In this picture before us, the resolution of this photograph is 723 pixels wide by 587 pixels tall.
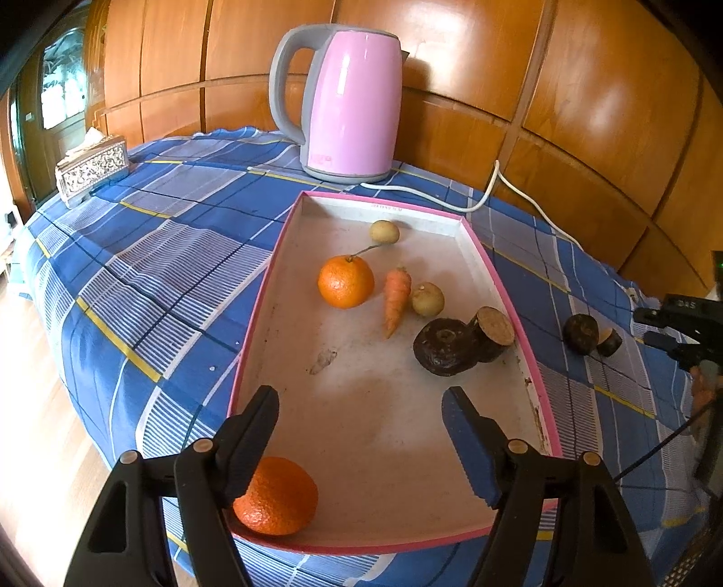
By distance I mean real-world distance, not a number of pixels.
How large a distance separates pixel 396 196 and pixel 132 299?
1.114ft

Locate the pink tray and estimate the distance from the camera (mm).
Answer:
(493, 271), 228 mm

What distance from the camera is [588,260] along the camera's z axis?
35.8 cm

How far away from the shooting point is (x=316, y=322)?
0.636 ft

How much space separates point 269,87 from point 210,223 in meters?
0.199

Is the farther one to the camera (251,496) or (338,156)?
(338,156)

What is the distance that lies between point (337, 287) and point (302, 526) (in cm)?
14.4

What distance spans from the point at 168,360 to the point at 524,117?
1.984 feet

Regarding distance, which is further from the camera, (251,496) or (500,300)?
(500,300)

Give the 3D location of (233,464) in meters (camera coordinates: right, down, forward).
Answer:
(-0.036, 0.044, 0.066)

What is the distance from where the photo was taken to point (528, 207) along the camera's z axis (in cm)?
42.9

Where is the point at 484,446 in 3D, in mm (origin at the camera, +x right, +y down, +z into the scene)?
(39, 41, 73)

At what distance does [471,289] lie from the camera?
0.247 meters

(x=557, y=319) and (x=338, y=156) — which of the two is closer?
(x=557, y=319)

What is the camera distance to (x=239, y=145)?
466mm

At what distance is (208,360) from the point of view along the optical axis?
0.522 feet

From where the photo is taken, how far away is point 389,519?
4.52 inches

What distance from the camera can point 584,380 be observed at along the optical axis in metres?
0.207
